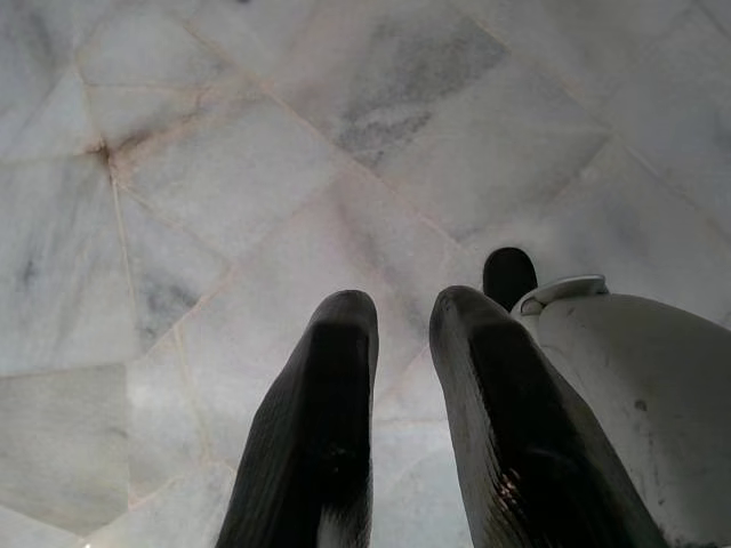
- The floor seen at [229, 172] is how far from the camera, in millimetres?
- That's 683 mm.
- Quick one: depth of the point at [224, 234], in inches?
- It's roughly 27.0 in from the lens.
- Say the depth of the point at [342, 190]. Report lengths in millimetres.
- The depth is 667 mm.
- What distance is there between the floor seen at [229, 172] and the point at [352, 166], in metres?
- roughly 0.185 m
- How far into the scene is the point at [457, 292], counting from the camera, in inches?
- Around 4.0 in.
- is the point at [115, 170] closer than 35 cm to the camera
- no
